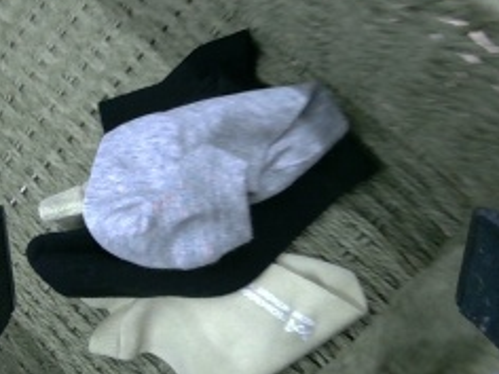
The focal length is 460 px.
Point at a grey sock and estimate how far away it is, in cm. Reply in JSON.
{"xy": [201, 157], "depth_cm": 18.1}
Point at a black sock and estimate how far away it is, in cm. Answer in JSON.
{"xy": [83, 271], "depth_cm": 19.6}
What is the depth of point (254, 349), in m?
0.209
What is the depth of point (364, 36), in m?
0.170
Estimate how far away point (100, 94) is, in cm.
26.5
